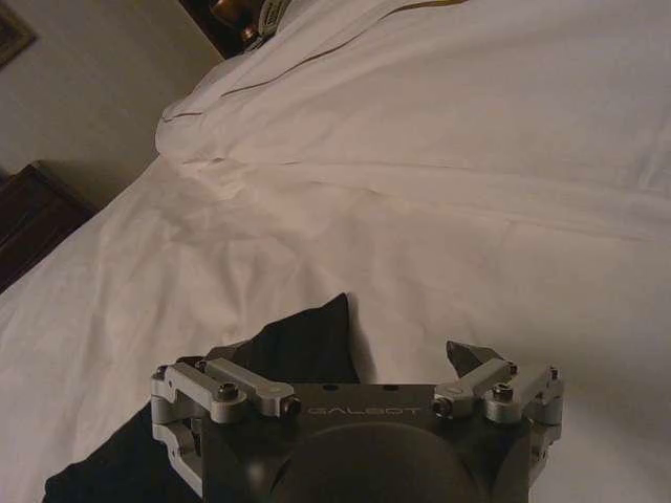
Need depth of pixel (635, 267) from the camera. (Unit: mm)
206

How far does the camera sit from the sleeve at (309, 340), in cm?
31.2

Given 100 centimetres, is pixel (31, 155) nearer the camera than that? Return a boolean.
False

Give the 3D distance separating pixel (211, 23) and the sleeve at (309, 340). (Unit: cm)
326.1

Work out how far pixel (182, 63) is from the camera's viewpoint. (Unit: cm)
309.4

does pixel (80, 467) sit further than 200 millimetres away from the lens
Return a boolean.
True

